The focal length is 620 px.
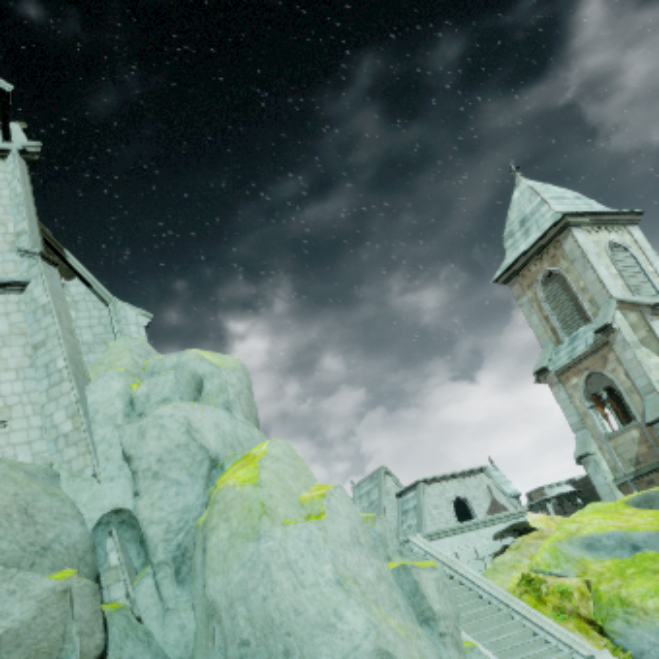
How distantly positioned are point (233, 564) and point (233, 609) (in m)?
0.71

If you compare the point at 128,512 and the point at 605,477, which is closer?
the point at 128,512

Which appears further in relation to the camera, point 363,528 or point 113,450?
point 113,450

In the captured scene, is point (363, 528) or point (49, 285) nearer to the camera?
point (363, 528)

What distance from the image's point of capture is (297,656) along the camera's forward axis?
30.5 feet

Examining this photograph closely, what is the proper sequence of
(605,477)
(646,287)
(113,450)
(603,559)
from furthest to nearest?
(646,287) > (605,477) > (603,559) > (113,450)

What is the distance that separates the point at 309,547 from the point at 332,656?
1667 mm

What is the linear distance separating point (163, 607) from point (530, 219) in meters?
31.0

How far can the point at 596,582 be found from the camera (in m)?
20.2

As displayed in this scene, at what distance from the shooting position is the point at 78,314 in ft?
67.0

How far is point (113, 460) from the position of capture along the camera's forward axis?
1403 cm

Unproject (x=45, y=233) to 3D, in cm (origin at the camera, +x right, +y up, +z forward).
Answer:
(-1031, 343, 2133)

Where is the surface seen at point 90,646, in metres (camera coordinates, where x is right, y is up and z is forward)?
(-4.40, -5.84, 10.41)

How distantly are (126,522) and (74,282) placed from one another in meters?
10.8

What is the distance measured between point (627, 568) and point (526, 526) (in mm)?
4751

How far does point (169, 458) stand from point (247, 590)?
444cm

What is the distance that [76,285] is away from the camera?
21005 millimetres

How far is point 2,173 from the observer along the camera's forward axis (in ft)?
60.8

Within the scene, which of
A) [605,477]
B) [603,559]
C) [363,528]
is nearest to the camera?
[363,528]

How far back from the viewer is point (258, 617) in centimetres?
964

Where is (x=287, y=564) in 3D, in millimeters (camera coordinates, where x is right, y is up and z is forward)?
(-720, -3841, 9795)

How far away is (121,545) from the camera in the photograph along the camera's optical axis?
13.2 meters

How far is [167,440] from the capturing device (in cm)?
1352
